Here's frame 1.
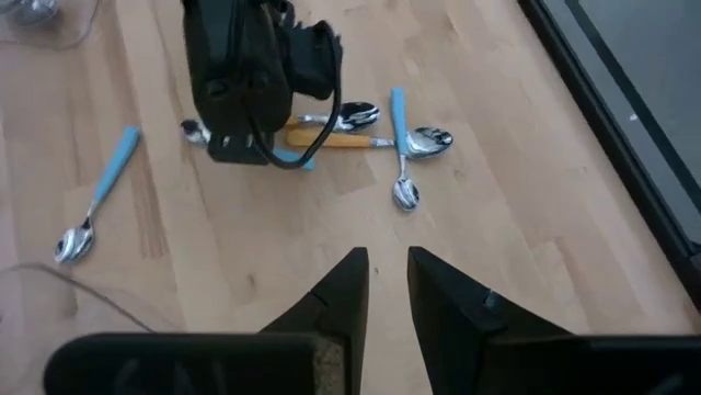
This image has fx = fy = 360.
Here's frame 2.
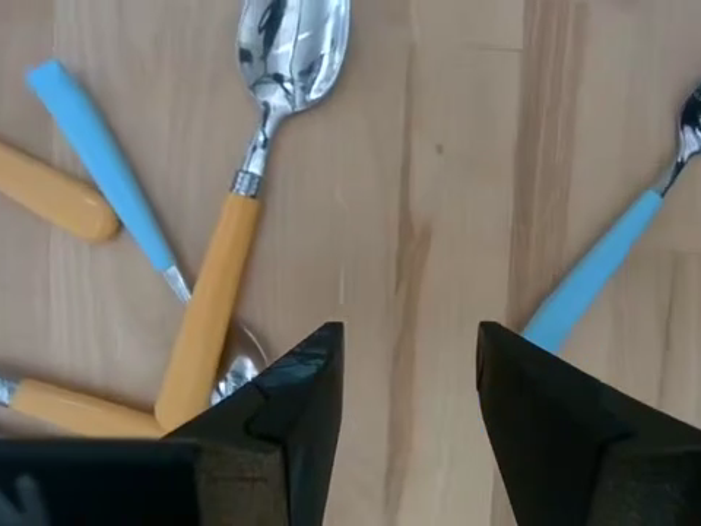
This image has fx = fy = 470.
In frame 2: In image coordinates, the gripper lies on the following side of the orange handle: right.
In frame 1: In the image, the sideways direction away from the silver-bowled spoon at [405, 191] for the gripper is left.
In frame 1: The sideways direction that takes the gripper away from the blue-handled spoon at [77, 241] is right.
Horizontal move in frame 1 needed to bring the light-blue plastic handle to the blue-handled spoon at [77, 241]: left.
